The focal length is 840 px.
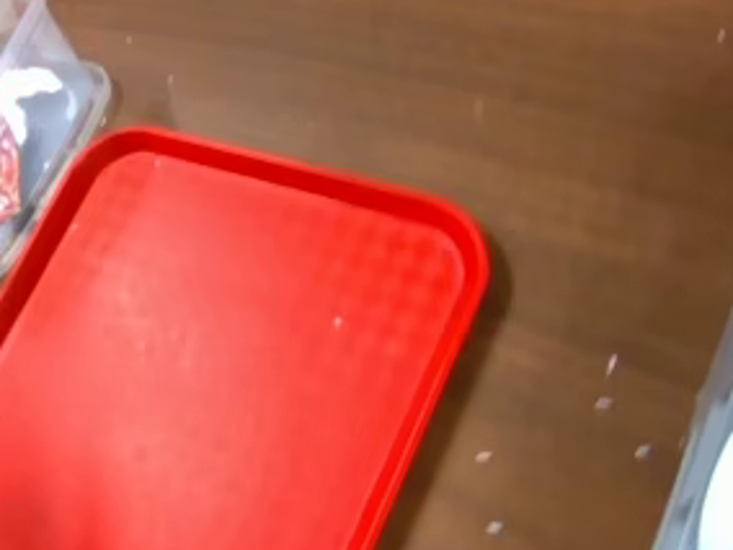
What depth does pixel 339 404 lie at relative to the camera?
18.74 inches

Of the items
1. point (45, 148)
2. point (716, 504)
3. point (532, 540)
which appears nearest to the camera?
point (716, 504)

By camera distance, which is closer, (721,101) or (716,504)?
(716,504)

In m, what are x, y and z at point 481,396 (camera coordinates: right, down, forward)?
(0.058, 0.064, 0.465)

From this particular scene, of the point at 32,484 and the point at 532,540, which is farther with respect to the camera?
the point at 32,484

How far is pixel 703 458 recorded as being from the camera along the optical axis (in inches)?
14.22

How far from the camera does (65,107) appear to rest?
611 millimetres

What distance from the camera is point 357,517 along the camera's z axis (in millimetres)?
447

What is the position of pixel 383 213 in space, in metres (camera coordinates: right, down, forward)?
(0.008, -0.037, 0.520)

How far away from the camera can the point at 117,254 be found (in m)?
0.550

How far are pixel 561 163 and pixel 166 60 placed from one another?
11.56 inches

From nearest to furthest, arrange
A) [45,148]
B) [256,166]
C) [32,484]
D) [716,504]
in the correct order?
[716,504] → [32,484] → [256,166] → [45,148]

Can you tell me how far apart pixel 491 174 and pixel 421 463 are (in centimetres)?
17.6

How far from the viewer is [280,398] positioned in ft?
1.586

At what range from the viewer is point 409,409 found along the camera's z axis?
0.467m

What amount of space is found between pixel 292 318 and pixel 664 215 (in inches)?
8.13

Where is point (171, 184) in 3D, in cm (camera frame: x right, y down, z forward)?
(-13.3, -6.2, 56.3)

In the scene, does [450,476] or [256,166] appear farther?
[256,166]

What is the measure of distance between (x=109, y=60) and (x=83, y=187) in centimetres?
11.9

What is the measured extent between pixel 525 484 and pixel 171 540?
0.192 meters

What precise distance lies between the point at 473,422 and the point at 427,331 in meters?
0.056

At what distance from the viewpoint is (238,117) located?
58.0cm

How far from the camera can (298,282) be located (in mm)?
512
